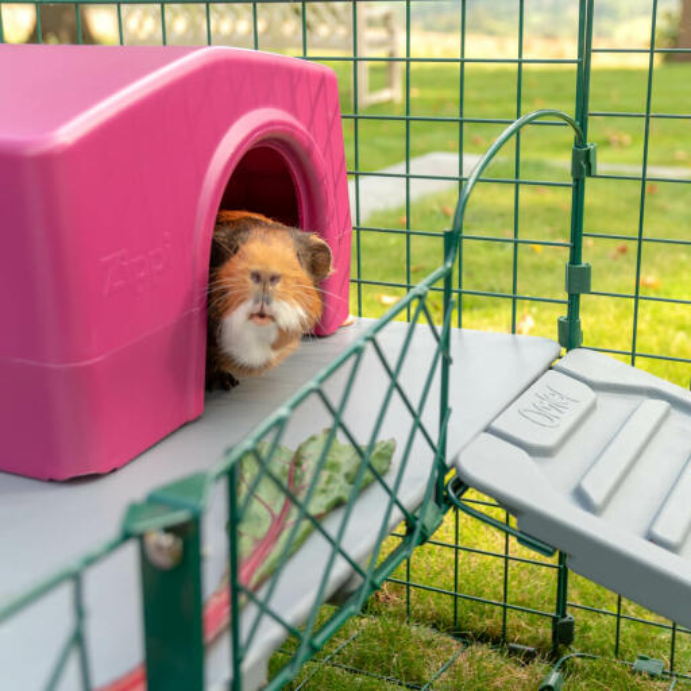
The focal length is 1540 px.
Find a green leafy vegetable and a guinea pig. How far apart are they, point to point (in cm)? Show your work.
Green leafy vegetable: pixel (298, 481), depth ≈ 99.4 cm
Guinea pig: pixel (259, 294), depth ≈ 109.3 cm
Gap in the image plane ≈ 12.7 cm
Depth gap = 109.3 - 99.4 = 9.9 cm
Straight-line distance = sqrt(gap in the image plane^2 + depth gap^2) = sqrt(12.7^2 + 9.9^2) = 16.1 cm
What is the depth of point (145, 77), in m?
1.020
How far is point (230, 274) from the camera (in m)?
1.099
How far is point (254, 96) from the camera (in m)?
1.123
